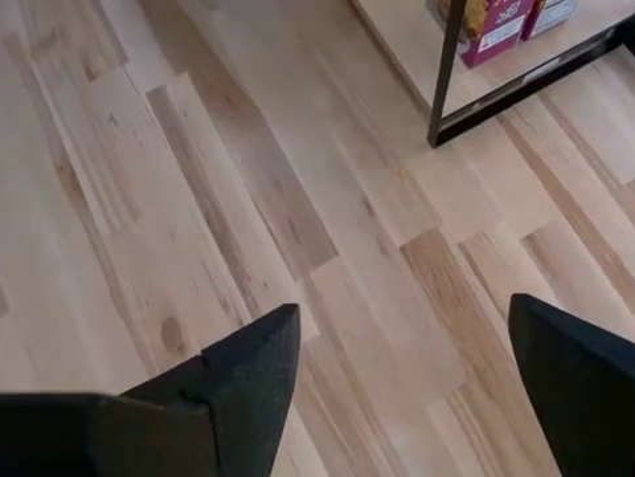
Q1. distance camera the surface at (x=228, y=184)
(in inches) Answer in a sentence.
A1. The distance from the camera to the surface at (x=228, y=184) is 15.4 inches.

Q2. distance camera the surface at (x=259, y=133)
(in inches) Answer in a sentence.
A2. The distance from the camera to the surface at (x=259, y=133) is 15.6 inches.

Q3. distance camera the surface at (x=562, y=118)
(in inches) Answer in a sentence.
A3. The distance from the camera to the surface at (x=562, y=118) is 13.9 inches.

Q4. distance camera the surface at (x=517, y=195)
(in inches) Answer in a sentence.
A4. The distance from the camera to the surface at (x=517, y=195) is 13.6 inches.

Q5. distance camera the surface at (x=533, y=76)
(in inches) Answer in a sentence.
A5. The distance from the camera to the surface at (x=533, y=76) is 13.0 inches.

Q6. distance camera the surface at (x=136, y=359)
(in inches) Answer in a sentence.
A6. The distance from the camera to the surface at (x=136, y=359) is 14.4 inches.

